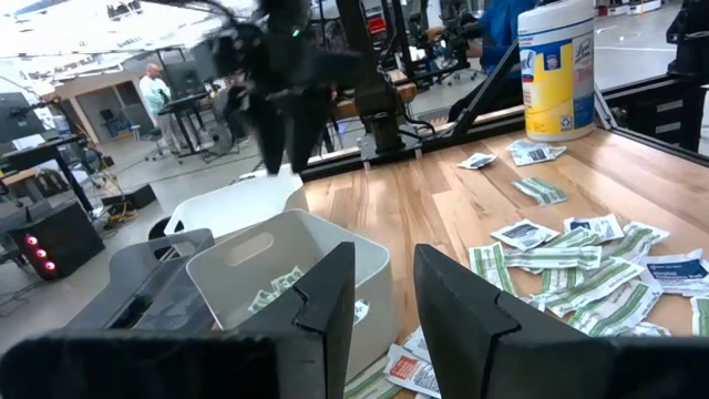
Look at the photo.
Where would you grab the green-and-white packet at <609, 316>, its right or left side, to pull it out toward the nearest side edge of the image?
right

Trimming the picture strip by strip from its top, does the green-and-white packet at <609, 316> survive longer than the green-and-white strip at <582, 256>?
yes

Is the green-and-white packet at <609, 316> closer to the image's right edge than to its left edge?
yes

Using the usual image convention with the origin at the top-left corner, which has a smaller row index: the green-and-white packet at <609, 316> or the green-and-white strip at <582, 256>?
the green-and-white strip

